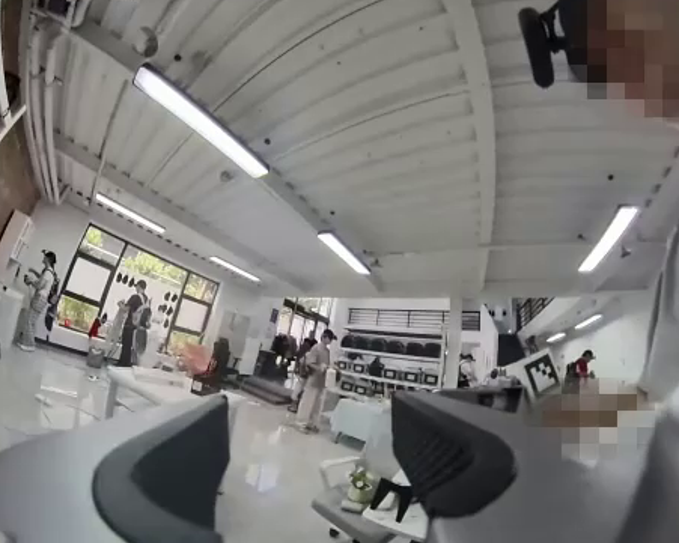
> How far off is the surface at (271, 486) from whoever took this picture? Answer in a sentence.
The camera is separated from the surface at (271, 486) by 1.38 meters.
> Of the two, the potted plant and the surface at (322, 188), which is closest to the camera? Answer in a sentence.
Between the potted plant and the surface at (322, 188), the one that comes first in depth is the potted plant.
